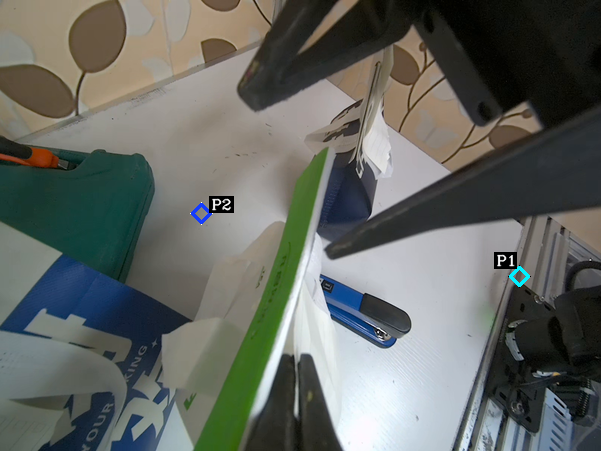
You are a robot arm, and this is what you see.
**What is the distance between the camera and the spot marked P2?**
Roughly 38.4 cm

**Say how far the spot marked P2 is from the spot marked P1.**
Roughly 55.9 cm

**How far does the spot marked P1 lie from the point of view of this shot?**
Roughly 45.7 cm

